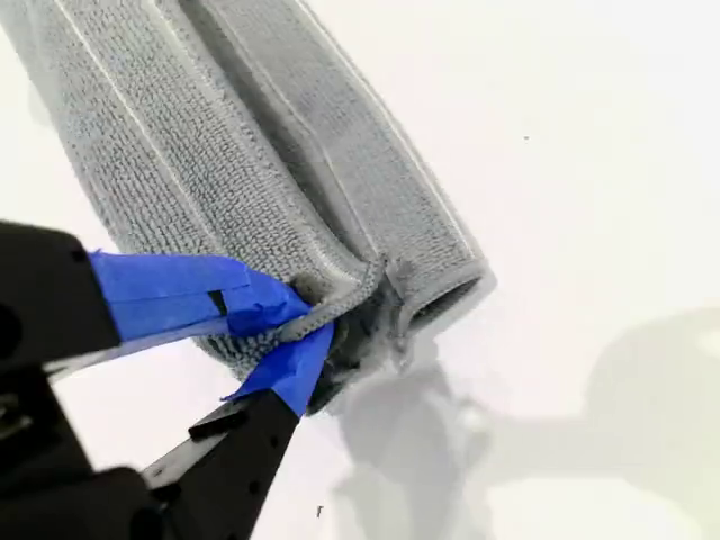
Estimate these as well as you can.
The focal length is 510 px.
Input: What's the range from the camera to pixel 478,138? (Unit: cm)
Output: Around 15.8 cm
Input: Pixel 574,87 — depth? (Unit: cm)
Output: Around 14.1 cm
Input: Okay, pixel 462,402 versus pixel 674,352: which one's closer to the camera?
Output: Pixel 674,352
